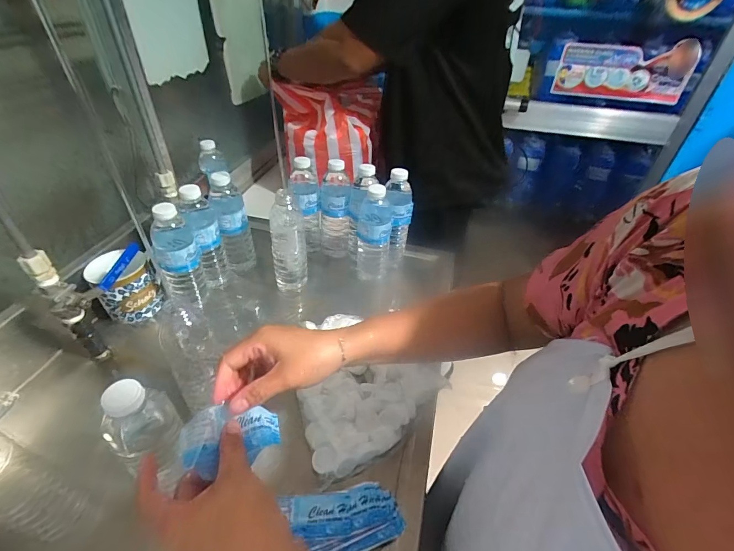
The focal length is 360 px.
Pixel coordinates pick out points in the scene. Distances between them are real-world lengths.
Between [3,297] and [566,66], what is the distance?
163.8cm

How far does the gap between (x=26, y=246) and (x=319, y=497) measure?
0.477m

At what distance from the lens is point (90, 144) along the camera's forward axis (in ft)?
2.351

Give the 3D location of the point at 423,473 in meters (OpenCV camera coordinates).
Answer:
(0.076, 0.265, 0.484)

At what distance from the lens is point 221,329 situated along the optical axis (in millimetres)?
681

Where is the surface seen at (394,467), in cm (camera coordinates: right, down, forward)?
(3.7, 25.8, 48.6)

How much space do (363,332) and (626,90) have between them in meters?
1.455

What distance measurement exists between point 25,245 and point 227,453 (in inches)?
15.22

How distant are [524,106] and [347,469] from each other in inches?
53.72

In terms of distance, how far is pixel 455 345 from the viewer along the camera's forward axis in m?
0.414

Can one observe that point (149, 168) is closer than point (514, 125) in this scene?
Yes

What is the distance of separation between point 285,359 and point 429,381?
0.965 feet

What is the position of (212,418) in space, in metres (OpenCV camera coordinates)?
(-0.134, 0.123, 0.312)

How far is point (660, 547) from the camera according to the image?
0.553ft

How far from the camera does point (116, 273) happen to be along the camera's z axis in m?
0.521

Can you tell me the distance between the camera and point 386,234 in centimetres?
66.7

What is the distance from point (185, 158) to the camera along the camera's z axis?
818mm

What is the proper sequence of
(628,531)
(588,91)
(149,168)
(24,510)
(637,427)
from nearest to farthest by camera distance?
(628,531) → (637,427) → (24,510) → (149,168) → (588,91)

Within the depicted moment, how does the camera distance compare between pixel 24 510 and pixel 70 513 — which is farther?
pixel 70 513

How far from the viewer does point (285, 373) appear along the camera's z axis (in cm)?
32.5

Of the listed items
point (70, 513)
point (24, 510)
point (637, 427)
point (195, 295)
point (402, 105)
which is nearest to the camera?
point (637, 427)

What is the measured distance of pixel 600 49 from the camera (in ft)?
3.944

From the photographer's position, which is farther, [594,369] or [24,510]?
[24,510]
